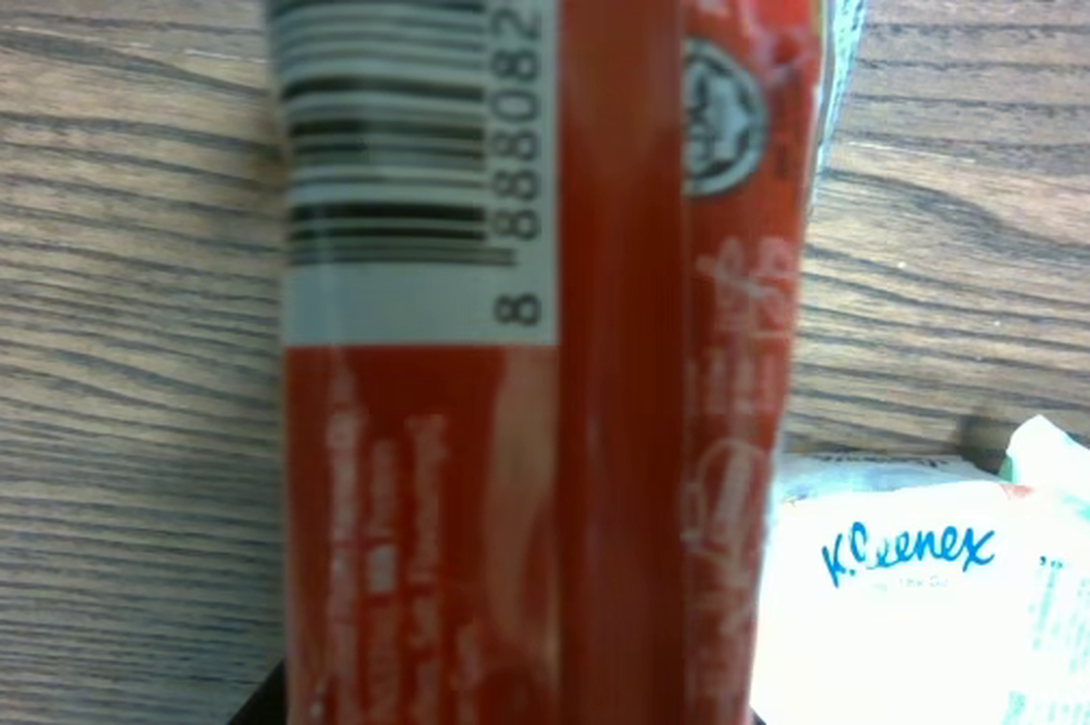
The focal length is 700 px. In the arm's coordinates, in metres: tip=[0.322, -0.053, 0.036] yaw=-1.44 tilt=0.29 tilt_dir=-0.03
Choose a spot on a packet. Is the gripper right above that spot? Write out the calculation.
Packet: pixel (551, 149)
Spot straight below the gripper: (461, 522)
Gap right in the image ≈ 0.005 m
Gap up in the image ≈ 0.059 m
Image right, in the arm's axes = (cos(yaw), sin(yaw)) = (cos(-1.44), sin(-1.44)) = (0.130, -0.991)
Image up, in the arm's axes = (-sin(yaw), cos(yaw)) = (0.991, 0.130)
Move = gap right × image right + gap up × image up = 0.005 × (0.130, -0.991) + 0.059 × (0.991, 0.130) = (0.059, 0.003) m
Target = tip + move = (0.322, -0.053) + (0.059, 0.003) = (0.381, -0.050) m
Distance to move = √(0.059² + 0.003²) = 0.059 m
Lined up (within 0.02 m)? 0.059 ≥ 0.02, so no
